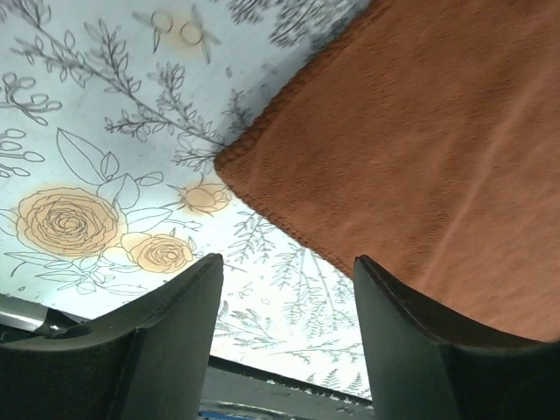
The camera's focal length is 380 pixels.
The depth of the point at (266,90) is 13.8 cm.
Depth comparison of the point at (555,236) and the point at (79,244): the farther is the point at (555,236).
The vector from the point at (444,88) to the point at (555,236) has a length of 16.2 cm.
